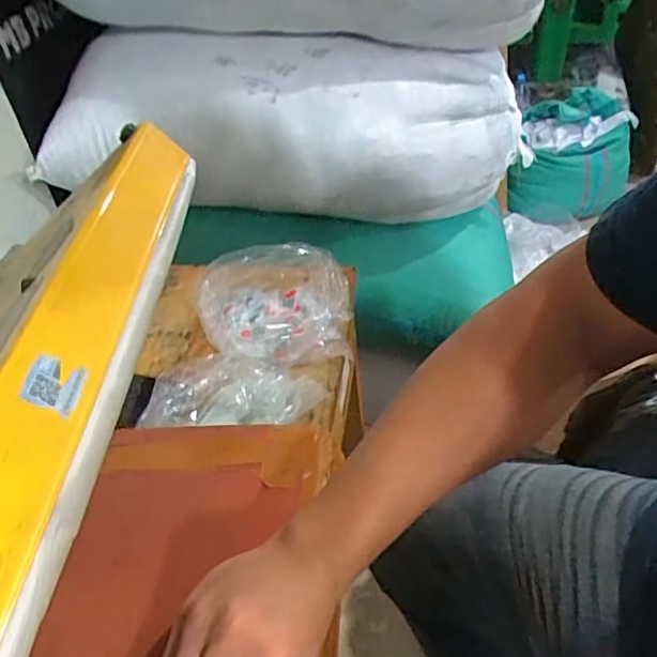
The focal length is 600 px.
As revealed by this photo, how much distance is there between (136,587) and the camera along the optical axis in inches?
17.54

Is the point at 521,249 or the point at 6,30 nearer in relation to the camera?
the point at 6,30

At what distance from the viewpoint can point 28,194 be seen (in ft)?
3.442

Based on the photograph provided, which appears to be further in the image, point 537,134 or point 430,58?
point 537,134

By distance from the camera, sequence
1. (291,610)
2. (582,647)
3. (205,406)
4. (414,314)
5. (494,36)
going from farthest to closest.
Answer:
1. (414,314)
2. (494,36)
3. (205,406)
4. (582,647)
5. (291,610)

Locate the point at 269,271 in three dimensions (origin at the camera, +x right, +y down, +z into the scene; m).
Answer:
(-0.084, -0.081, 0.850)

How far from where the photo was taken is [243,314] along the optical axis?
832mm

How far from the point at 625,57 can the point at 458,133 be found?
1210 millimetres

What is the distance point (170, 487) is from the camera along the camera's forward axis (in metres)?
0.491

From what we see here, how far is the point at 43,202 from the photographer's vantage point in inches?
43.09

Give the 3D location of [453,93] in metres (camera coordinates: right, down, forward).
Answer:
(0.211, -0.397, 1.017)

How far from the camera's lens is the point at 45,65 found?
3.597 feet

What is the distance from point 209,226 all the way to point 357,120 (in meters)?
0.365

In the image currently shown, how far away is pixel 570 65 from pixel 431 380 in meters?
2.611

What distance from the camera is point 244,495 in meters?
0.486

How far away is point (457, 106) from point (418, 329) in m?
0.458

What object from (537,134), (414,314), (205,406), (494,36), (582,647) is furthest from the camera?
(537,134)

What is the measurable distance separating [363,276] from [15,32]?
76.4 cm

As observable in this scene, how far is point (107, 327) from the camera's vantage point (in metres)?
0.253

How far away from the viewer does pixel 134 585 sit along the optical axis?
0.445m

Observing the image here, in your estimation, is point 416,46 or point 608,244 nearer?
point 608,244

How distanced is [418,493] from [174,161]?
26.3 cm

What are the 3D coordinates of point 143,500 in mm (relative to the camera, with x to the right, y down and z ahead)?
(-150, 139, 487)
